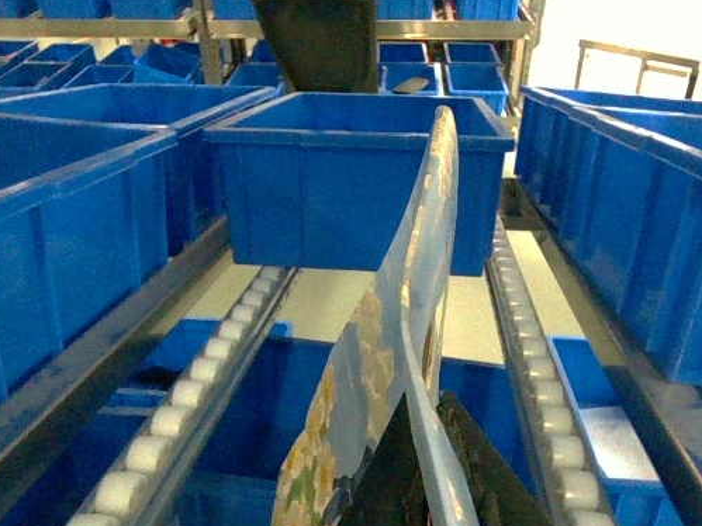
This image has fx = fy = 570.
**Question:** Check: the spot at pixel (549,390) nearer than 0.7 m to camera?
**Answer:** yes

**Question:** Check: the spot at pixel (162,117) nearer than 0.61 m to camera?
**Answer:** no

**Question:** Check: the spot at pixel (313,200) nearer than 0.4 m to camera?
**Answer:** no

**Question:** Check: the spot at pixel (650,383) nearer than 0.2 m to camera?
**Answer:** no

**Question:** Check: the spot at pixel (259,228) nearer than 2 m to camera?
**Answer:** yes

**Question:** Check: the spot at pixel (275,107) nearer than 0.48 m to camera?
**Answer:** no

